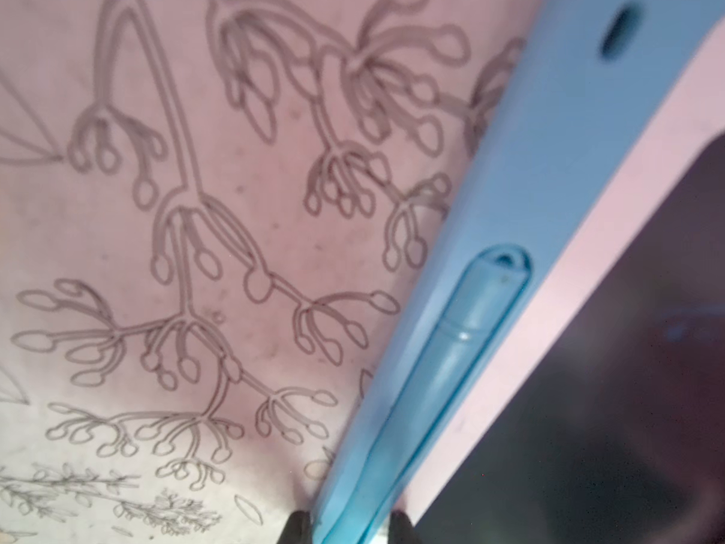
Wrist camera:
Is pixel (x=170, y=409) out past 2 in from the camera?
Yes.
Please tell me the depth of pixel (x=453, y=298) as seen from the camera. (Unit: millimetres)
Pixel (x=453, y=298) sits about 62 mm away.
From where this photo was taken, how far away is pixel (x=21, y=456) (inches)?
It's roughly 3.0 in from the lens.
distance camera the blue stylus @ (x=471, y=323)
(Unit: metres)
It's about 0.065 m away.
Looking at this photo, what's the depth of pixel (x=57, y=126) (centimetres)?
Close to 4.7 cm.
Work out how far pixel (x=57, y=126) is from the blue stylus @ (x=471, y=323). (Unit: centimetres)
About 6.0 cm.
